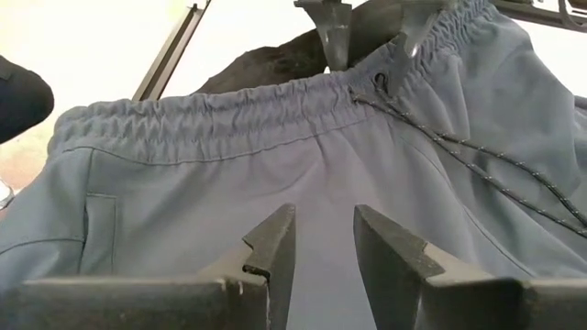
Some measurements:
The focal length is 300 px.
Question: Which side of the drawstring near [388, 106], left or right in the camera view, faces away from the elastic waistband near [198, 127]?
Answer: right

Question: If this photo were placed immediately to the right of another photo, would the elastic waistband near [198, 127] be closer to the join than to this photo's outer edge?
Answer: yes

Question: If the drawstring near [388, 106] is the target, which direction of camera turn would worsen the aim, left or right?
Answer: left

